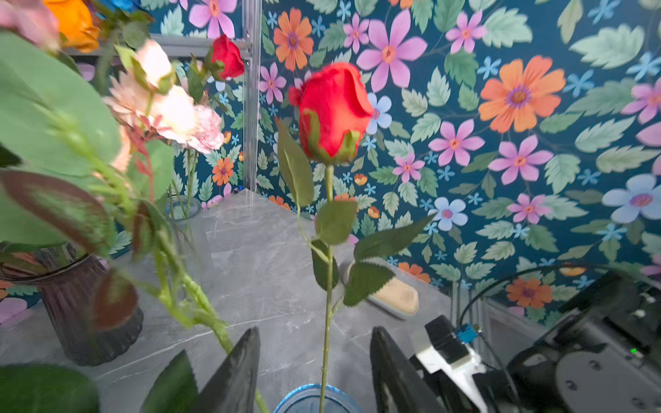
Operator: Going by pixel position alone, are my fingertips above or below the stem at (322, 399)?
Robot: above
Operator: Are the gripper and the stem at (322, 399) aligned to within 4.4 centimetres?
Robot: nope
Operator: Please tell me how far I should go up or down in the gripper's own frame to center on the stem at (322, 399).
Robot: down by 9.7 centimetres
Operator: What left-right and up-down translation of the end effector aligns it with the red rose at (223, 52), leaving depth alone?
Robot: left by 14.1 centimetres, up by 13.2 centimetres
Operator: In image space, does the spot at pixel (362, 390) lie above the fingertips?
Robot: nope
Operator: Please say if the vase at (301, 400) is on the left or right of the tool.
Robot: left
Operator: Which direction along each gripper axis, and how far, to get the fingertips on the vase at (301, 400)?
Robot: left by 1.3 centimetres, down by 15.5 centimetres, forward by 5.5 centimetres
